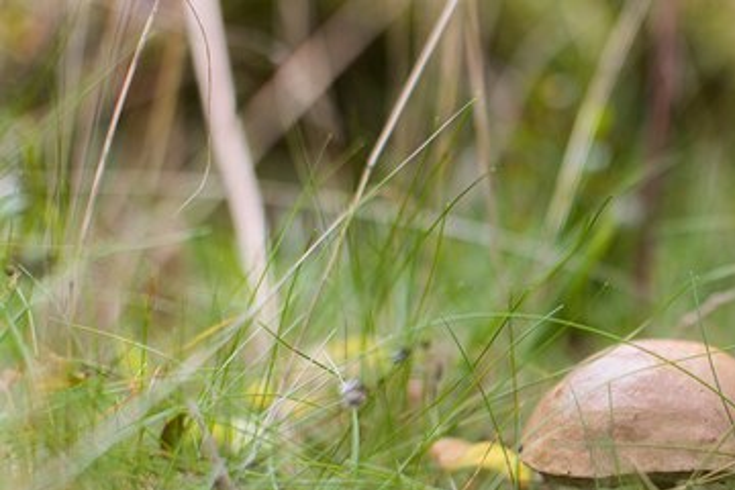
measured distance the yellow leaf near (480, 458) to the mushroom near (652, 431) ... 0.065 metres
